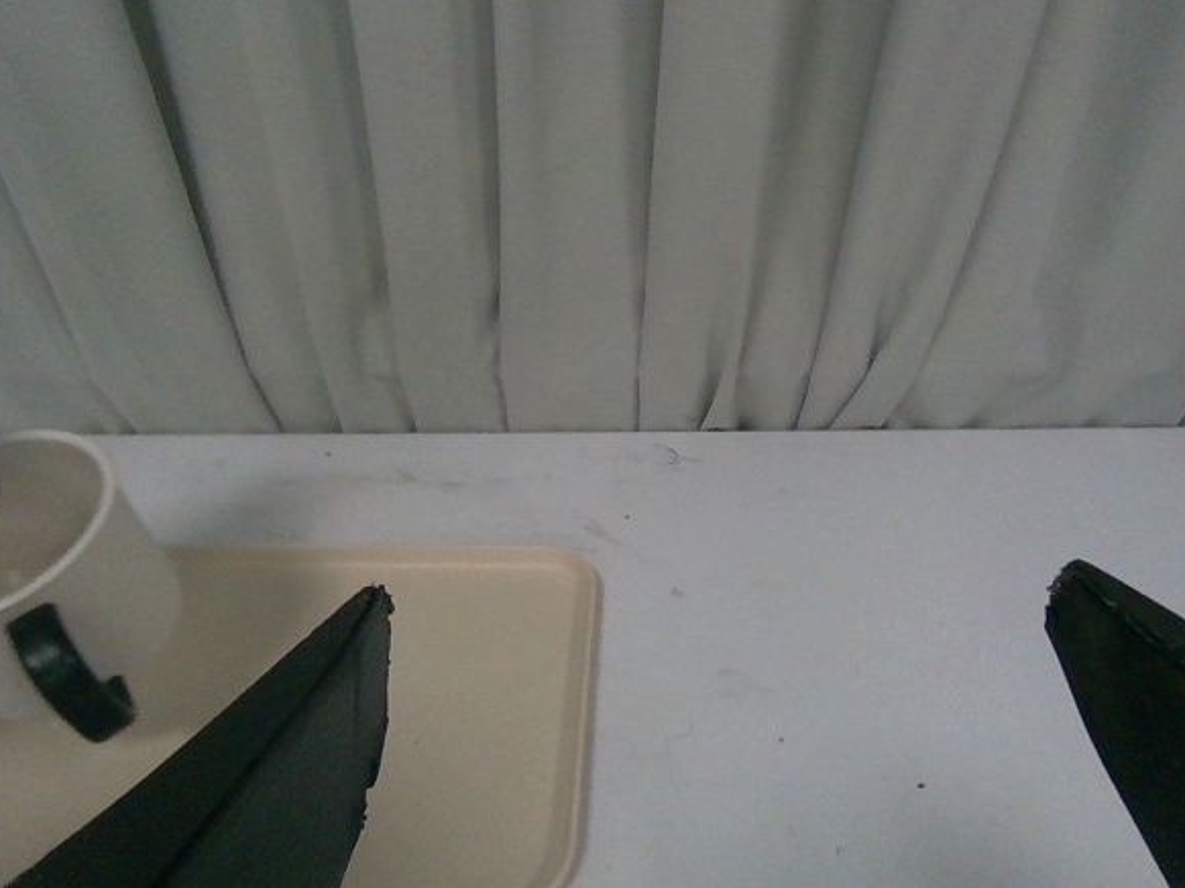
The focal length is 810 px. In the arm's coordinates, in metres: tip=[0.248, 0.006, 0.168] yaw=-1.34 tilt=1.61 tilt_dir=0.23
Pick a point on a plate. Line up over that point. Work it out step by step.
Plate: at (481, 728)
Where the gripper would land: below the image
Offset right in the image ≈ -0.082 m
Offset up in the image ≈ 0.199 m
Image right, in the arm's axes = (cos(yaw), sin(yaw)) = (cos(-1.34), sin(-1.34)) = (0.229, -0.973)
Image up, in the arm's axes = (-sin(yaw), cos(yaw)) = (0.973, 0.229)
Move = offset right × image right + offset up × image up = -0.082 × (0.229, -0.973) + 0.199 × (0.973, 0.229) = (0.175, 0.125) m
New position = tip + move = (0.248, 0.006) + (0.175, 0.125) = (0.423, 0.131) m
Length of the move = √(0.175² + 0.125²) = 0.215 m
Already lined up (within 0.02 m)? 0.215 ≥ 0.02, so no
